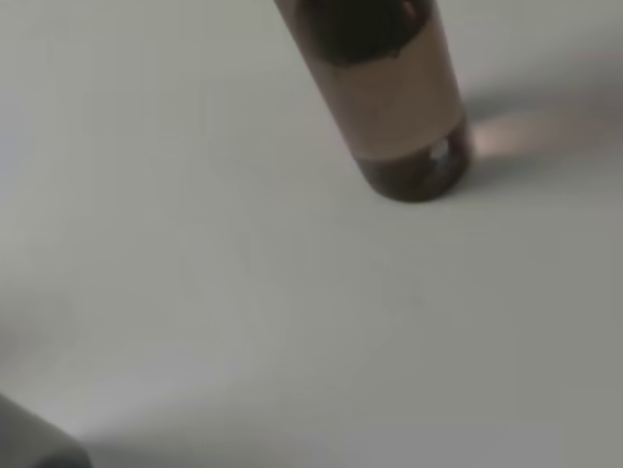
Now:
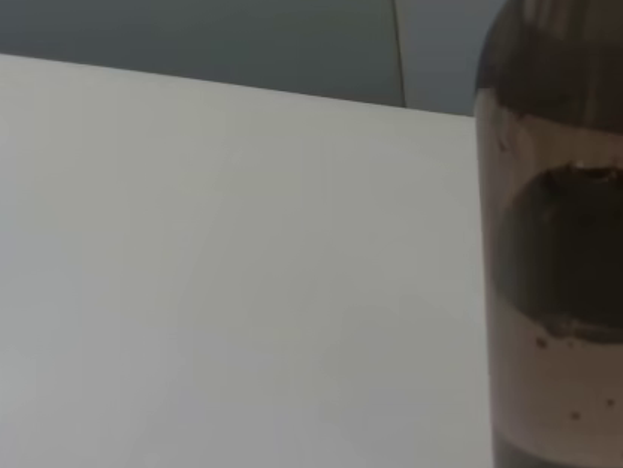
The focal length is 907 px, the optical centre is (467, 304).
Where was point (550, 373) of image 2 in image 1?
[350, 92]
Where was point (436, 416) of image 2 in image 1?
[319, 154]
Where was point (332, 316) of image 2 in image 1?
[230, 109]
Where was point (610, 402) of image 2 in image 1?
[394, 101]
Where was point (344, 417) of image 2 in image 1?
[258, 173]
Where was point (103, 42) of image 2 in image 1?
out of view
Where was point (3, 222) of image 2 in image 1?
out of view
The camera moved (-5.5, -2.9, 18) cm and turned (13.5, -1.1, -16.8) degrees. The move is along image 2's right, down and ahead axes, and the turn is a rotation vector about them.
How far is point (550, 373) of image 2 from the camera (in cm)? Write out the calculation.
Same point in image 1: (350, 92)
Lens distortion: small
Without the rotation = (350, 92) rotated by (-13.5, 1.1, 16.8) degrees = (404, 285)
Shift in x = 404 − 550 = -146 px
Pixels from centre = 404 − 467 = -63 px
Depth = (focal length × move right − pixels from centre × move ahead) ÷ shift = (907 × (-5.5) − (-63) × 18) ÷ (-146) = (-4988.5 − (-1134)) ÷ (-146) = -3854.5 ÷ (-146) = 26.4 cm
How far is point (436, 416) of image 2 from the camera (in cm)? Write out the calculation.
Same point in image 1: (319, 154)
Lens distortion: small
Without the rotation = (319, 154) rotated by (-13.5, 1.1, 16.8) degrees = (357, 333)
Shift in y = 333 − 416 = -83 px
Pixels from centre = 333 − 304 = 29 px
Depth = (focal length × move down − pixels from centre × move ahead) ÷ shift = (907 × (-2.9) − 29 × 18) ÷ (-83) = (-2630.3 − 522) ÷ (-83) = -3152.3 ÷ (-83) = 38.0 cm
